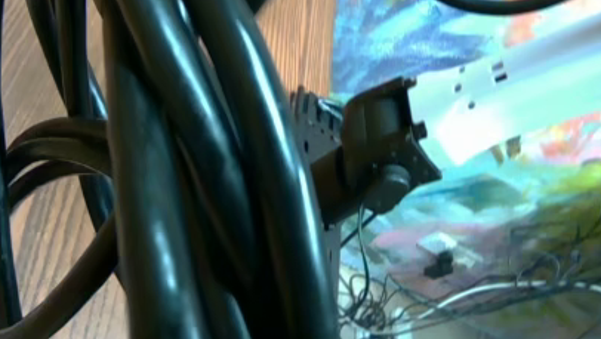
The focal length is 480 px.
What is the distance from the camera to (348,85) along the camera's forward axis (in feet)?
3.624

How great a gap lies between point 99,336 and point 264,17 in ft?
1.406

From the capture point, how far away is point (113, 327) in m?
0.328

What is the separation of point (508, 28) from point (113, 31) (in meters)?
1.004

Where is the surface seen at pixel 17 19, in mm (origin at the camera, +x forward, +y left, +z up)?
(378, 228, 120)

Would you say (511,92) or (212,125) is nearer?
(212,125)

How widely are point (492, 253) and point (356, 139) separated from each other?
4.541ft

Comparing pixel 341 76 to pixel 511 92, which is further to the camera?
pixel 341 76

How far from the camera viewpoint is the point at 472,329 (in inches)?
81.58

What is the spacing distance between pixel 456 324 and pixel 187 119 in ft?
7.118

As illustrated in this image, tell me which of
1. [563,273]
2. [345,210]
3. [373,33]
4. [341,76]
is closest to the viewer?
[345,210]

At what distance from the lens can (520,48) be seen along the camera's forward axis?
1.108ft

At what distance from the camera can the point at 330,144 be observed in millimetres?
531

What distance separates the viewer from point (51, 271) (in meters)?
0.316

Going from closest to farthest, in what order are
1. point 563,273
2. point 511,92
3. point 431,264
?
point 511,92 → point 563,273 → point 431,264

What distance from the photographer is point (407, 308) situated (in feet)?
5.871

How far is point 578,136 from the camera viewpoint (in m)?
1.160

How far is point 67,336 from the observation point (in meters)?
0.307

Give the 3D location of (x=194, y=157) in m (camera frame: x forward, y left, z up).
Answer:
(0.065, 0.014, 0.002)

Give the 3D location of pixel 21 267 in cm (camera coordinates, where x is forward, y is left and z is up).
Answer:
(30.5, 18.1, -6.3)

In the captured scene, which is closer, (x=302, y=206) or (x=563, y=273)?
(x=302, y=206)

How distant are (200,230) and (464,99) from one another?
31.0 cm

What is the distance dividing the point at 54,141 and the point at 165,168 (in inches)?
2.35
